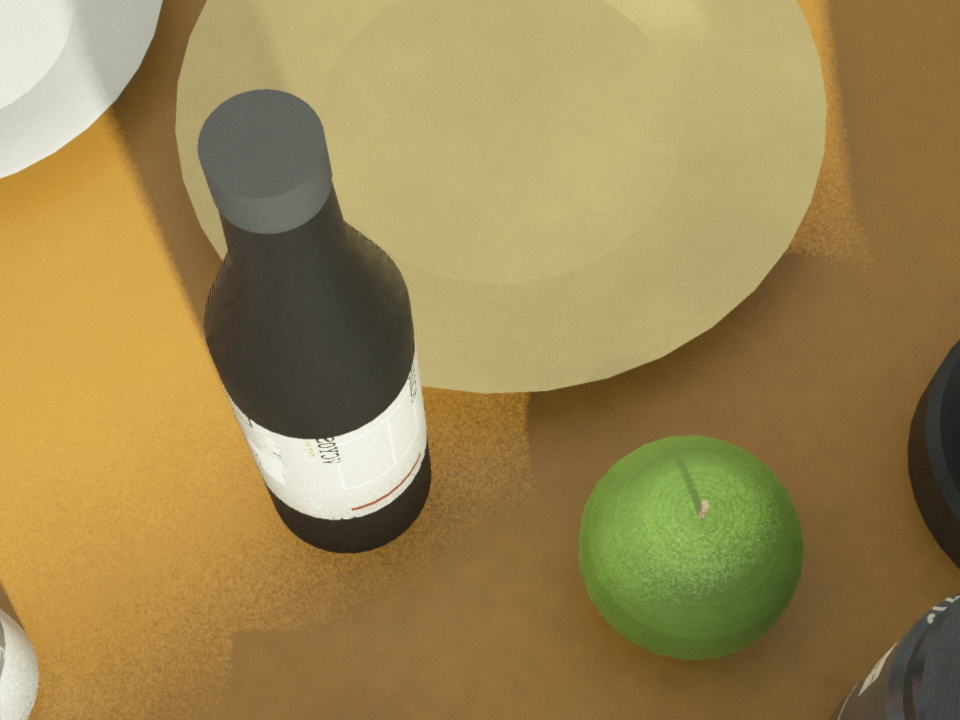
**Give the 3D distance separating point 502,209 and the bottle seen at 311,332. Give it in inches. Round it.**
approx. 8 inches

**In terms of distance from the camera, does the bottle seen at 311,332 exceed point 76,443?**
no

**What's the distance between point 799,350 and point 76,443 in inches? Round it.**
approx. 11 inches

